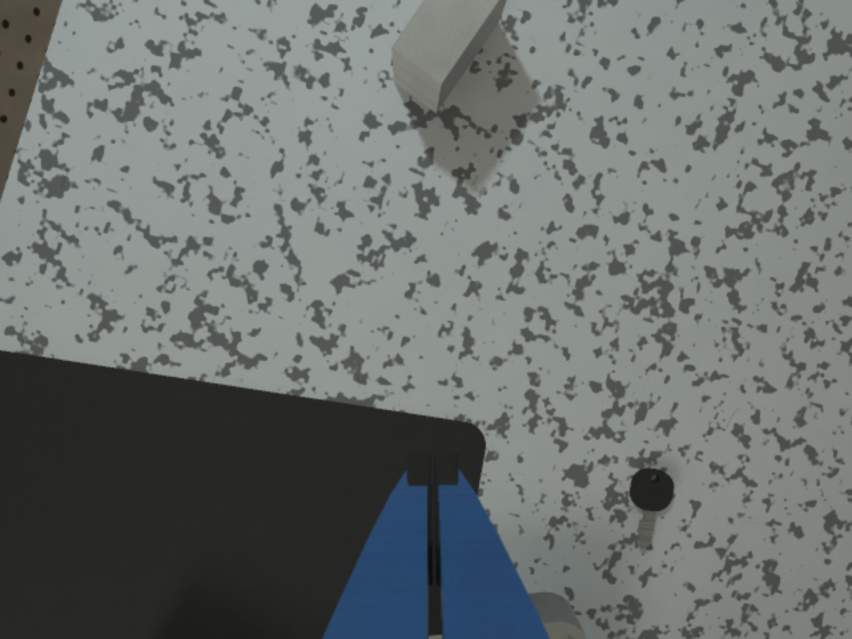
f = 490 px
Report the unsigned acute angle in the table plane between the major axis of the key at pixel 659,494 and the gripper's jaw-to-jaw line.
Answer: 81 degrees.
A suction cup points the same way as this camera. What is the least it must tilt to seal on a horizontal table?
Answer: 5 degrees.
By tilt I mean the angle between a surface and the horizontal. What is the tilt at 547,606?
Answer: 90 degrees.
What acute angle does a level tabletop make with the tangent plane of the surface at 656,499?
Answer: 0 degrees.
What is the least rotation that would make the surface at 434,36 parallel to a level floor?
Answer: 0 degrees.
